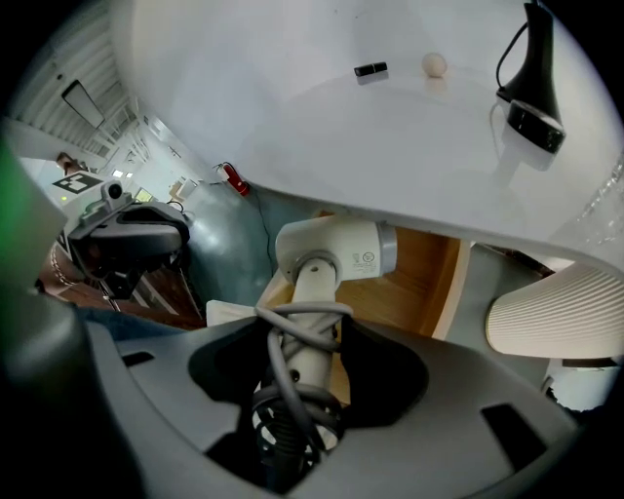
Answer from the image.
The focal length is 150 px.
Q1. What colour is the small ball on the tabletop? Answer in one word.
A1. White

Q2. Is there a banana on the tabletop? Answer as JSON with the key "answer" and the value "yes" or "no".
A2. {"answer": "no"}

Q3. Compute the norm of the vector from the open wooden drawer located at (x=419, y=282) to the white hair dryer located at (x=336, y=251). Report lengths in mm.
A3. 200 millimetres

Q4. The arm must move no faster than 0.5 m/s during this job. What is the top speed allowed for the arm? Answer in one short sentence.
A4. The arm's top allowed speed is 0.5 m/s.

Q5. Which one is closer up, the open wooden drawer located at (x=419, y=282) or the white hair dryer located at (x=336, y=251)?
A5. The white hair dryer

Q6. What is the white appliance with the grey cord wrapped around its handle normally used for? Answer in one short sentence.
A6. It is used to dry hair with blown air.

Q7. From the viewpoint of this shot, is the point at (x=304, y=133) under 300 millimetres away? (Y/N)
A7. Y

